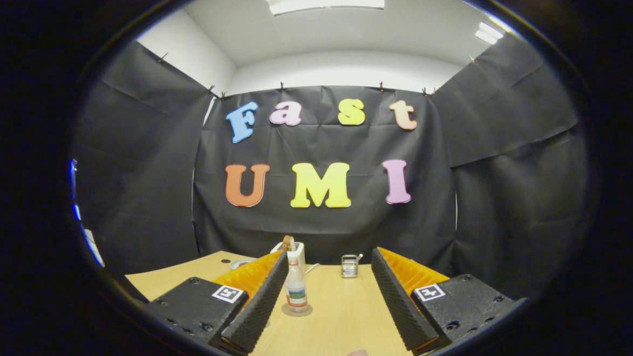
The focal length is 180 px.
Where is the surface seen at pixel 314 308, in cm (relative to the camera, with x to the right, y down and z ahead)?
(-1.8, 46.4, 40.2)

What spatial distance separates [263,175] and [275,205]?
0.231m

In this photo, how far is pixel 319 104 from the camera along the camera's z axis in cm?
120.4

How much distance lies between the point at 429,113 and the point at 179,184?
6.284 ft

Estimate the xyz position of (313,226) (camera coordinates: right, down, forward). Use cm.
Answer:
(-1.8, 30.6, 93.6)

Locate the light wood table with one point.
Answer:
(345, 320)

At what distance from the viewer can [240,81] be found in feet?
6.490

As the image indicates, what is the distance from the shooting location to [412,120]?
41.94 inches

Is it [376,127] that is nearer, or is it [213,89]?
[376,127]

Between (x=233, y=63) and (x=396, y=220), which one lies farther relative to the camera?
(x=233, y=63)

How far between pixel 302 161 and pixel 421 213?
0.813 meters

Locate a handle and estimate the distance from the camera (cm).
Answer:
[349, 266], 67.0 cm

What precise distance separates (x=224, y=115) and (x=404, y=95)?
5.005 feet

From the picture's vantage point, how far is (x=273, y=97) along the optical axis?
4.285 feet

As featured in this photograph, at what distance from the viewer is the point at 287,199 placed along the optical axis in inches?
39.59

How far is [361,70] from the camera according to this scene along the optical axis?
5.234 feet

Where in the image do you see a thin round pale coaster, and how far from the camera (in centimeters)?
[297,310], 37.2 centimeters

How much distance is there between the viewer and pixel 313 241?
90.7 centimetres

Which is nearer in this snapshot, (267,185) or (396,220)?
(396,220)

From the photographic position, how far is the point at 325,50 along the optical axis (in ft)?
6.064
